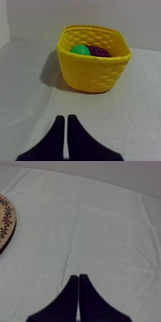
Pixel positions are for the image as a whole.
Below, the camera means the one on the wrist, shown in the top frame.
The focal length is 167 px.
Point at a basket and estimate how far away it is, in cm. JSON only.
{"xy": [93, 70], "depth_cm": 38.0}
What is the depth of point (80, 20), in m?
0.652
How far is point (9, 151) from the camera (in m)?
0.296
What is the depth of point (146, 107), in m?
0.385
